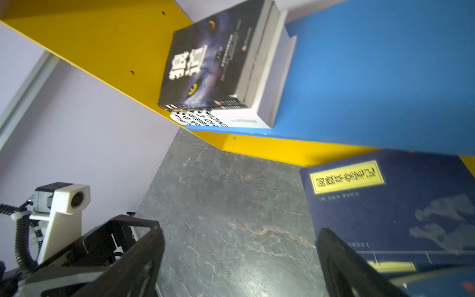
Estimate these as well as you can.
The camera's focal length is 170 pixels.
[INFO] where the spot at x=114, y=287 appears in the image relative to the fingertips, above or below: Below
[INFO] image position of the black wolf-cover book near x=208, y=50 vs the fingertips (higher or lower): Higher
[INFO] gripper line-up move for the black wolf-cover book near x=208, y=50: Left by 4.5 centimeters, up by 9.2 centimeters
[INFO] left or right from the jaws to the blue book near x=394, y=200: Right
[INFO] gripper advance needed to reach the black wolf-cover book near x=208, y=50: 23.3 centimeters
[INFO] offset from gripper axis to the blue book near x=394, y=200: Right by 20.5 centimeters, down by 7.3 centimeters
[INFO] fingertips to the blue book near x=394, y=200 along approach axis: 9.8 centimeters
